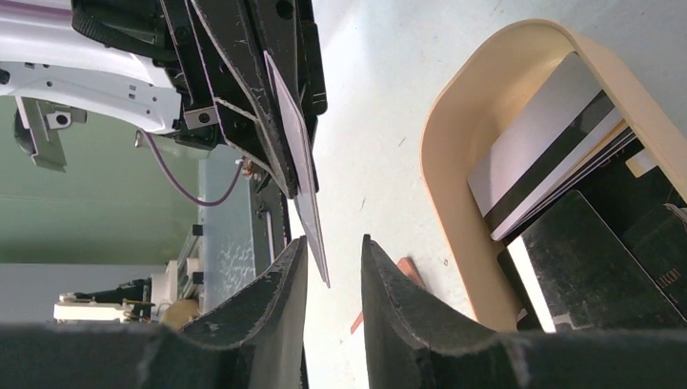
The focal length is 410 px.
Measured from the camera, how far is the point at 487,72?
21.7 centimetres

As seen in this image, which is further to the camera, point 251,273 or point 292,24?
point 251,273

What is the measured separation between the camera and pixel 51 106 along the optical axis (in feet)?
3.100

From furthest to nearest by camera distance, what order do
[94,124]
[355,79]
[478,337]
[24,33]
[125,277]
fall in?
[125,277], [94,124], [355,79], [24,33], [478,337]

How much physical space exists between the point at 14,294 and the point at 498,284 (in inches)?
92.12

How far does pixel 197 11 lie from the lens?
0.569ft

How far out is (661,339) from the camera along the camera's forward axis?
0.108ft

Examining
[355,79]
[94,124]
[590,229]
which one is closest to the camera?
[590,229]

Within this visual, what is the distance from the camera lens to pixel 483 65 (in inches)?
8.32

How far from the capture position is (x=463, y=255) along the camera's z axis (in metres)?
0.209

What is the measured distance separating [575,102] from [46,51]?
37.5 cm

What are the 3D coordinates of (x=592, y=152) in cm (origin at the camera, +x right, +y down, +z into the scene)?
(10.5, -1.8, 17.3)

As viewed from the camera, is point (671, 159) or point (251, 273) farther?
point (251, 273)

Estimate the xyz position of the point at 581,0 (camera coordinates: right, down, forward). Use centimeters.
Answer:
(11.9, -9.7, 20.7)

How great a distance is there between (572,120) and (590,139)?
0.016 meters

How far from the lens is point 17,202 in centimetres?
168.6

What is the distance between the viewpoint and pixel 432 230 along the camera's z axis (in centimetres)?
28.9

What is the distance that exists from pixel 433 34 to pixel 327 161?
181 millimetres

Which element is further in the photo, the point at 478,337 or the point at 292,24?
the point at 292,24

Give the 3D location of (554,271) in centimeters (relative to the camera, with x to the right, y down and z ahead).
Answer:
(9.4, 3.4, 18.3)

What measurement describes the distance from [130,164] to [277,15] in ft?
5.579

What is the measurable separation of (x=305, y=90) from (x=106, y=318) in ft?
3.774

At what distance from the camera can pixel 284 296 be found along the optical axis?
0.090 m
